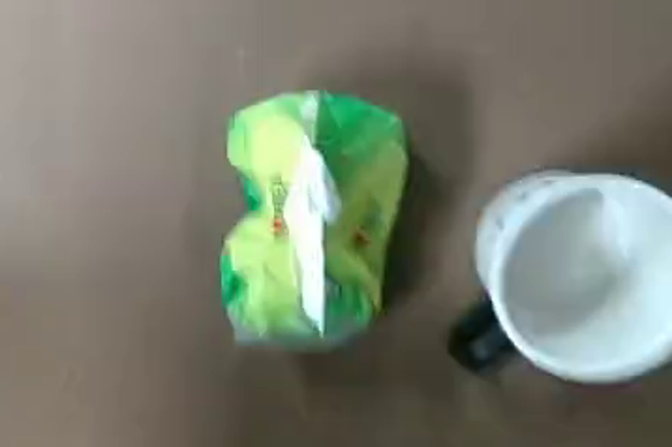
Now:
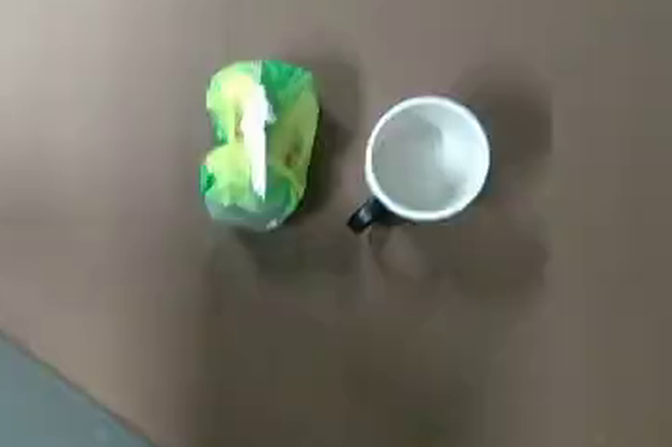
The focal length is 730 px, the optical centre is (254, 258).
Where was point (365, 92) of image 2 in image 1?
[477, 127]
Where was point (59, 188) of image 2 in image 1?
[20, 268]
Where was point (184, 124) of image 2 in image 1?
[195, 175]
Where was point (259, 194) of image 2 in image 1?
[314, 318]
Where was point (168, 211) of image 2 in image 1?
[177, 304]
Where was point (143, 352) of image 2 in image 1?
out of view
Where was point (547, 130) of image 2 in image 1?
out of view
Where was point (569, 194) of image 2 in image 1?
out of view
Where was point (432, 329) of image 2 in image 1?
out of view
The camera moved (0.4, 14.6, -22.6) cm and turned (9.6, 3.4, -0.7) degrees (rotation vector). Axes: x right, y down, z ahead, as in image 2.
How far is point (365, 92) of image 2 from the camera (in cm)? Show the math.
In image 1: (477, 127)
Lens distortion: small
Without the rotation = (477, 127) rotated by (-9.6, -3.4, 0.7) degrees = (428, 254)
Shift in y = 254 - 92 = 162 px
Pixels from centre = 254 - 258 = -4 px
Depth = (focal length * move down - pixels from centre * move ahead) / shift = (730 * 14.6 - (-4) * (-22.6)) / 162 = (10658 - 90.4) / 162 = 10567.6 / 162 = 65.2 cm
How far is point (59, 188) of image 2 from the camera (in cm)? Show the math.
In image 1: (20, 268)
Lens distortion: small
Without the rotation = (20, 268) rotated by (-9.6, -3.4, 0.7) degrees = (-34, 390)
Shift in y = 390 - 188 = 202 px
Pixels from centre = 390 - 258 = 132 px
Depth = (focal length * move down - pixels from centre * move ahead) / shift = (730 * 14.6 - 132 * (-22.6)) / 202 = (10658 - (-2983.2)) / 202 = 13641.2 / 202 = 67.5 cm
